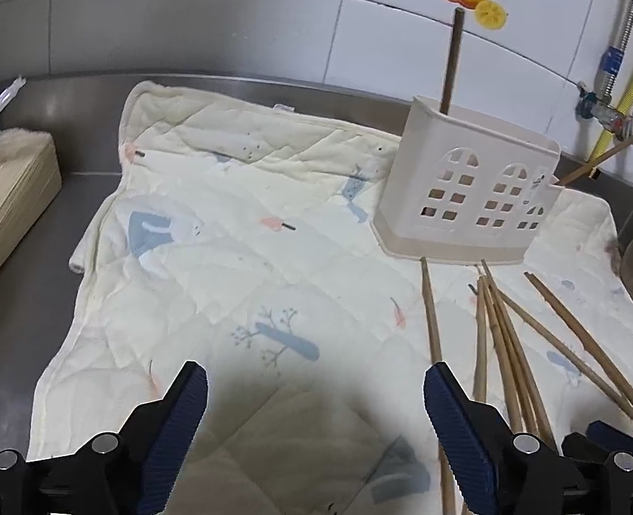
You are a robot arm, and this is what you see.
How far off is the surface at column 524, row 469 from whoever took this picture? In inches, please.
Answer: Approximately 2.5 inches.
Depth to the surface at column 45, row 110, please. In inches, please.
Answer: Approximately 12.6 inches.
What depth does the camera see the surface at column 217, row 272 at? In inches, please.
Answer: Approximately 11.1 inches.
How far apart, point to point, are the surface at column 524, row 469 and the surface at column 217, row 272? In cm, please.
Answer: Approximately 25.4 centimetres.
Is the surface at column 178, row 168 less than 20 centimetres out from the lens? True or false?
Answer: False.
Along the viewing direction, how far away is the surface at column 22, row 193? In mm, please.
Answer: Approximately 265 millimetres.
